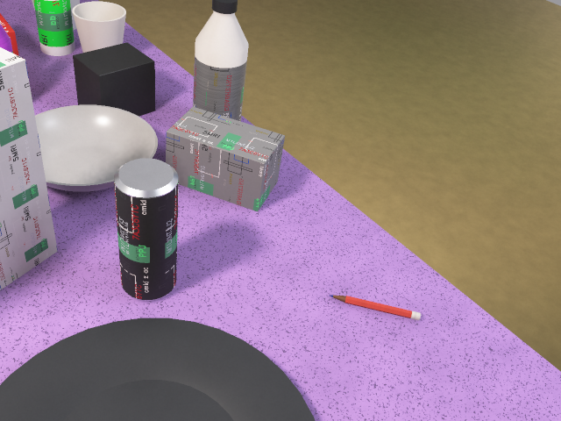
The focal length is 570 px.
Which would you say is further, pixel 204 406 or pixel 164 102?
pixel 164 102

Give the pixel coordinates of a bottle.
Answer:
(221, 62)

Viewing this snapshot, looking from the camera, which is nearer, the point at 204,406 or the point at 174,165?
the point at 204,406

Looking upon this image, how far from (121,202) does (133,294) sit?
0.108 metres

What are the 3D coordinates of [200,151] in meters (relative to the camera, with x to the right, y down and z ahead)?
(-0.090, -0.067, 0.635)

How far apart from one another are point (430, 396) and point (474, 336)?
0.300 ft

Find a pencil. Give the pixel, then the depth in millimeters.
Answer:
(379, 307), 562 millimeters

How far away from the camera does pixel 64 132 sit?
27.67 inches

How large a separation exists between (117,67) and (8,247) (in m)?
0.305

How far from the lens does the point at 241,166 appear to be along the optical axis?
2.055ft

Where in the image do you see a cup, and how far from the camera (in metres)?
(99, 30), 0.823 metres

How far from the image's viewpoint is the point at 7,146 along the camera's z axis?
45.6 centimetres

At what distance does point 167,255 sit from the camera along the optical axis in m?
0.507

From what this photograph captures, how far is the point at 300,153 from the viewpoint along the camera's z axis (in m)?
2.472

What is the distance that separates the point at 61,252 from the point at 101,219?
6.1 centimetres

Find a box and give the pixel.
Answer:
[116, 79]

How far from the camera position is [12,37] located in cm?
76.8

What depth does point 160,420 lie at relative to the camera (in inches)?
17.44

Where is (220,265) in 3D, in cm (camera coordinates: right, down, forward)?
(-6.2, 5.7, 58.5)

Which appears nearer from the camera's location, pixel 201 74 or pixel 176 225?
pixel 176 225

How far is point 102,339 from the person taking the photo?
482 millimetres
